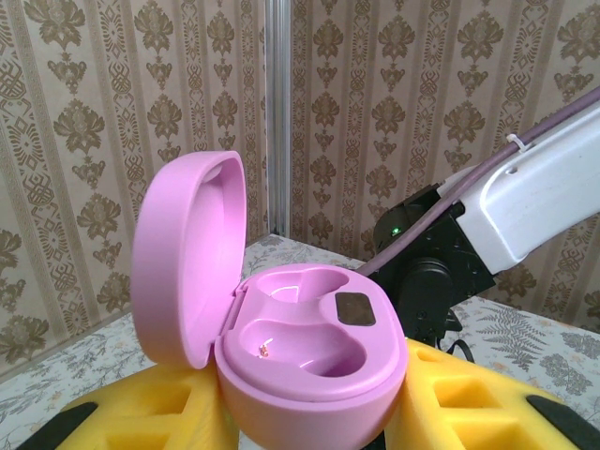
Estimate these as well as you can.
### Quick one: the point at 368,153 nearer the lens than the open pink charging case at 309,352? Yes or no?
No.

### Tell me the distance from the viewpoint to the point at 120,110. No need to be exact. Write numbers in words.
Fifty-five centimetres.

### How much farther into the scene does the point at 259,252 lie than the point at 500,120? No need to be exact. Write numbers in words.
Twenty centimetres.

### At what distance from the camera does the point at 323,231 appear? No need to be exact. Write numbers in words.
Eighty-nine centimetres.

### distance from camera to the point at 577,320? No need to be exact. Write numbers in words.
Sixty-three centimetres.

